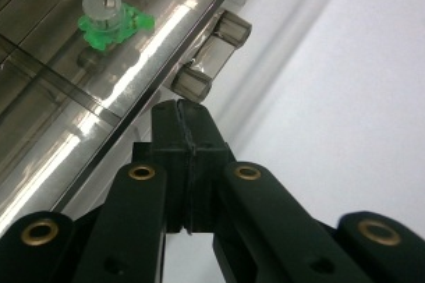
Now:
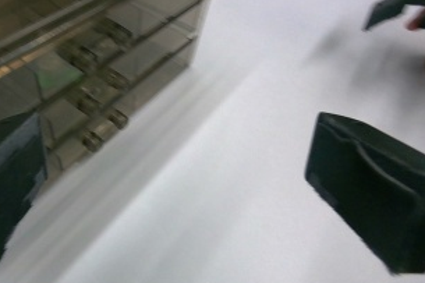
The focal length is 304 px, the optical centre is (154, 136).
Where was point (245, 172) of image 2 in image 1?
[309, 79]
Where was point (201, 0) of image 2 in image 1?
out of view
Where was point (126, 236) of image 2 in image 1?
hidden
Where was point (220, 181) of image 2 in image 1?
[274, 97]
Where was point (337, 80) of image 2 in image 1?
out of view
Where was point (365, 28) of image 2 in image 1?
out of view
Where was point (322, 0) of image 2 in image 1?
out of view
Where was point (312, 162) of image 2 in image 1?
on the gripper
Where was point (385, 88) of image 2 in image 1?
out of view
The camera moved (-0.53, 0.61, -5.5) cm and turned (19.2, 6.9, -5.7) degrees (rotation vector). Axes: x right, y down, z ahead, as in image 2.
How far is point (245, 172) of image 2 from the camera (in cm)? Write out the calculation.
Match in image 1: (309, 79)
Lens distortion: small
Corrected for the turn = (309, 79) rotated by (-19.2, -6.9, 5.7) degrees = (265, 195)
Disparity in y = 195 - 172 = 23 px
Pixels from centre = 195 - 136 = 59 px
Depth = (focal length * move down - pixels from centre * move ahead) / disparity = (304 * 0.61 - 59 * (-5.5)) / 23 = (185.44 - (-324.5)) / 23 = 509.94 / 23 = 22.2 cm
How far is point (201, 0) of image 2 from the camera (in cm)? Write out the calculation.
Match in image 1: out of view, so can't triangulate
Depth ≈ 22.1 cm
